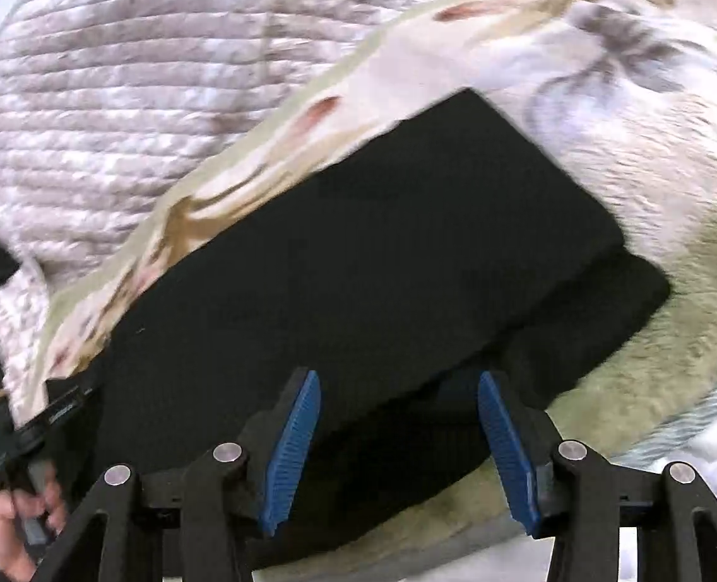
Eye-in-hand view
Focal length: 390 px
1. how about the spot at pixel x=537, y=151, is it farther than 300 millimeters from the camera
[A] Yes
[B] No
B
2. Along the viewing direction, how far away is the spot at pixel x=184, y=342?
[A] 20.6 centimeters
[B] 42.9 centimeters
A
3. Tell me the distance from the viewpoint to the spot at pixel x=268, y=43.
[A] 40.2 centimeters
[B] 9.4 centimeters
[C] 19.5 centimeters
A
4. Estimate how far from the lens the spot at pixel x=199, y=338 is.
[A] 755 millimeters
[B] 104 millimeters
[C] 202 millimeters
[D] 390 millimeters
C
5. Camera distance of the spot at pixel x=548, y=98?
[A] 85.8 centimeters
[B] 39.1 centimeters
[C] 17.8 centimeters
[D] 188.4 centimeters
C
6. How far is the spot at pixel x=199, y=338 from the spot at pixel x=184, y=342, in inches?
0.5 inches
